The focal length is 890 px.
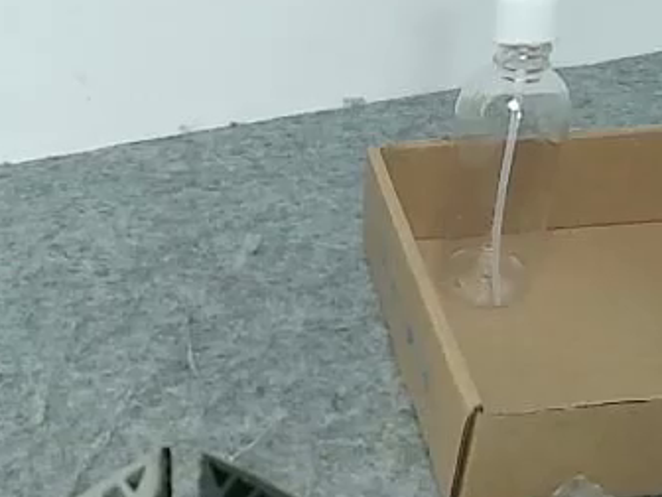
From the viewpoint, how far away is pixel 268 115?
56.9 centimetres

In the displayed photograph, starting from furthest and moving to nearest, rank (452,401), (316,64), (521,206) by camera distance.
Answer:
1. (316,64)
2. (521,206)
3. (452,401)

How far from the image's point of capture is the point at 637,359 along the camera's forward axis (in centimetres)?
38.2

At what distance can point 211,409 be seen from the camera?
0.345 m

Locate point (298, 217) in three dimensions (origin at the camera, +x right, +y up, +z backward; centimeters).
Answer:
(-1.7, 1.6, -46.1)

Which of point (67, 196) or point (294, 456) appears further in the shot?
point (67, 196)

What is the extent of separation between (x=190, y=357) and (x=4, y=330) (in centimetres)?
8.6

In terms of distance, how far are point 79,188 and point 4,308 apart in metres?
0.104

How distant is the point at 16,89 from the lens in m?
0.503

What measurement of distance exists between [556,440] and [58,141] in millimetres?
360

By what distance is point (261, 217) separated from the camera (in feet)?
1.509

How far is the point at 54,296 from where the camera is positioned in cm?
40.3

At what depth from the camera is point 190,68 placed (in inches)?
21.02

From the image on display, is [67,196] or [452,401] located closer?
[452,401]

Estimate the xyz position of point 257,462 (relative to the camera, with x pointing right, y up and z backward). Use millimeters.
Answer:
(-27, -79, -322)

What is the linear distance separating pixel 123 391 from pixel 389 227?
0.420ft

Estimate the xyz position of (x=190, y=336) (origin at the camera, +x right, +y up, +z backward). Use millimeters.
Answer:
(-61, -38, -382)

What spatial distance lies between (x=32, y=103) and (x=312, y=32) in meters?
0.171

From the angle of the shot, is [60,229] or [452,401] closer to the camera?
[452,401]

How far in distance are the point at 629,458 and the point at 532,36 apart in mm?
154

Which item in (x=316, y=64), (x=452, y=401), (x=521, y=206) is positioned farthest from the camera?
(x=316, y=64)

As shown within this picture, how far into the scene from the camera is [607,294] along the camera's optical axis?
1.364 ft

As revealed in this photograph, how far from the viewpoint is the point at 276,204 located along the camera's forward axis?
47.1cm
